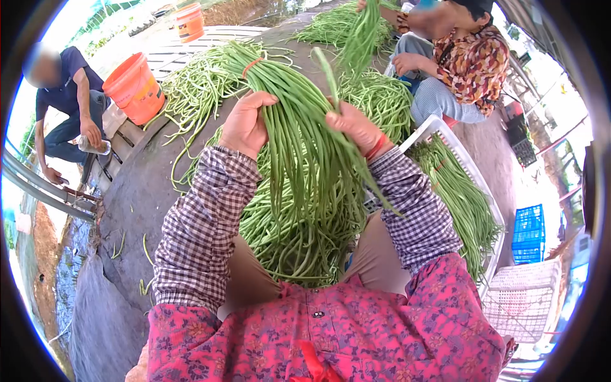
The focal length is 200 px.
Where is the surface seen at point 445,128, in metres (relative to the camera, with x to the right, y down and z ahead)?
(0.551, -0.229, 0.562)

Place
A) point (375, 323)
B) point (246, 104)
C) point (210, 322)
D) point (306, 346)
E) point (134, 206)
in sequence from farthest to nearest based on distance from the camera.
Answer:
point (134, 206) → point (246, 104) → point (375, 323) → point (210, 322) → point (306, 346)

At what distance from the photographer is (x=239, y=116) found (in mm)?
229

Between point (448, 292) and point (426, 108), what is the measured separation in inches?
25.63

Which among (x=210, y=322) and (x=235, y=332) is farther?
(x=235, y=332)

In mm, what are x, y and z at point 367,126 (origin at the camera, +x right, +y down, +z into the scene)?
(97, -90, 261)

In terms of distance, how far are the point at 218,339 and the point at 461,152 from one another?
34.30 inches

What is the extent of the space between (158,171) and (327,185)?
757 millimetres

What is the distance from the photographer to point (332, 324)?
18.9cm

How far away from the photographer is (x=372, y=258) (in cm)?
36.2

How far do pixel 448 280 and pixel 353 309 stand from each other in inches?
5.35

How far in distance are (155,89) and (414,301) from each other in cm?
135.9

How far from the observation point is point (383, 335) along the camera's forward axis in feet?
0.52

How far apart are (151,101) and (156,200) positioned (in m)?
0.60

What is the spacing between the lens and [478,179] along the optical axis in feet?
1.76

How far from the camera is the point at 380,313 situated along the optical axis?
0.20m

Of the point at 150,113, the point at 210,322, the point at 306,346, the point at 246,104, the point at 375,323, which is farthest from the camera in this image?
the point at 150,113

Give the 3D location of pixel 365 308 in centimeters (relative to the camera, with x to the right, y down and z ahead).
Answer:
(9.0, 16.3, 22.2)

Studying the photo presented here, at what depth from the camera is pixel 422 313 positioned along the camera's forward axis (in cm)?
15.1

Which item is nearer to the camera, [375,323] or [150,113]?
[375,323]

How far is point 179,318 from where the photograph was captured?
13.4 cm

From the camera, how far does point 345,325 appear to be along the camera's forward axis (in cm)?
18.1

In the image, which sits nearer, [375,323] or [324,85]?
[375,323]
